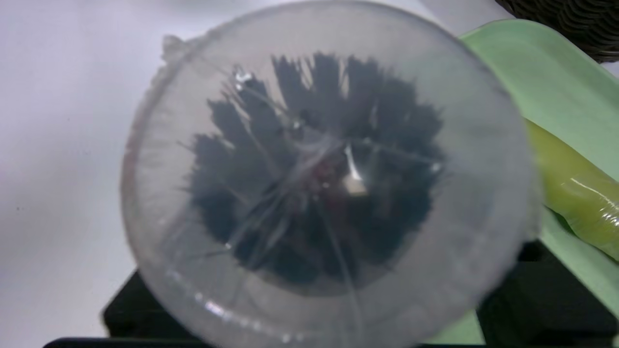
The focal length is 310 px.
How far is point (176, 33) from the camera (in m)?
0.26
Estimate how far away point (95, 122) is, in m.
0.23
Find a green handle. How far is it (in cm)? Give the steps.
Pixel: (576, 193)
Opposite edges: (556, 212), (592, 163)
Span in the image = sqrt((592 - 556)^2 + (212 - 163)^2) = 61 px
Real span ≈ 2.9 cm
Depth = focal length * real span / span in the image = 310 * 2.9 / 61 = 14.7 cm
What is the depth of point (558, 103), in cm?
19.9
